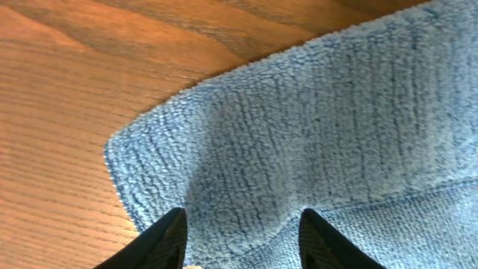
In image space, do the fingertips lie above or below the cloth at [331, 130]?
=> below
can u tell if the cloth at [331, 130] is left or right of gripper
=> right
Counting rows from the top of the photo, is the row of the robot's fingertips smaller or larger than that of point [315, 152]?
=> larger
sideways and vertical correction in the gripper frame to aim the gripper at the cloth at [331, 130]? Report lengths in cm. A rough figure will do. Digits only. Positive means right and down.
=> 4, -3
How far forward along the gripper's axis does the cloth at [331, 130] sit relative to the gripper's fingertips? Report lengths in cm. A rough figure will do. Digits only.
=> 2
